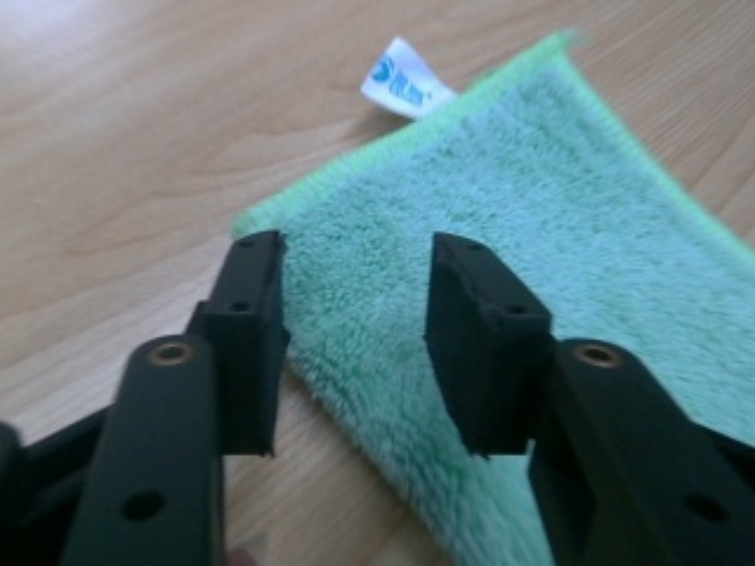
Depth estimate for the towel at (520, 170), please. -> Roughly 146 millimetres from the viewpoint.
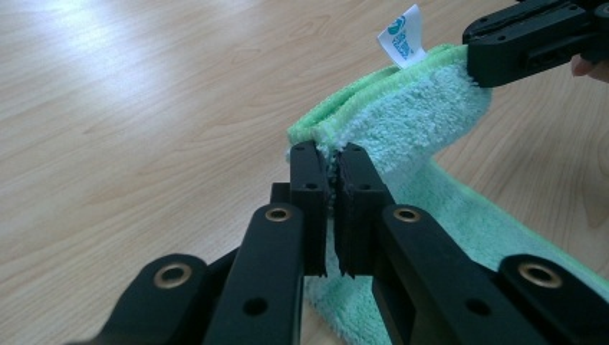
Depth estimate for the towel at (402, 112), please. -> Roughly 115 millimetres from the viewpoint.
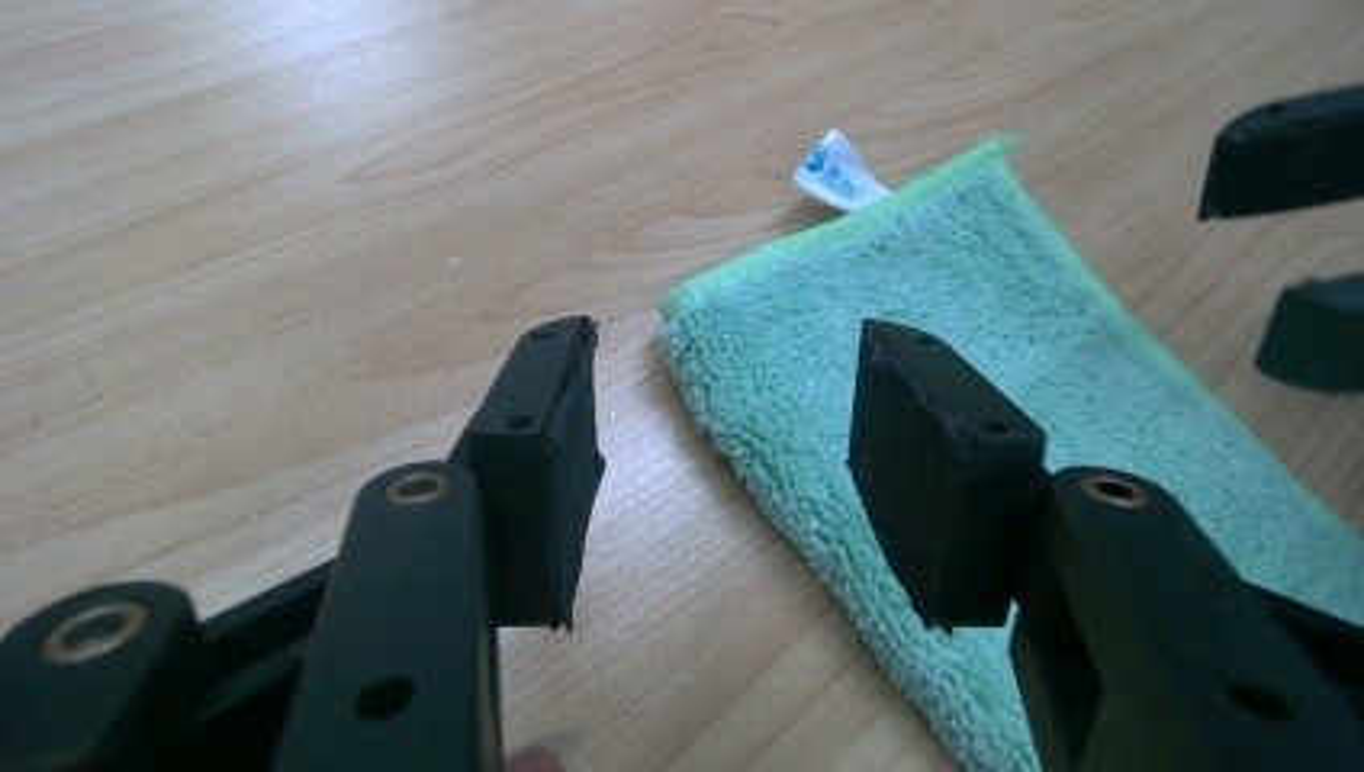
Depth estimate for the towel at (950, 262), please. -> Roughly 196 millimetres from the viewpoint.
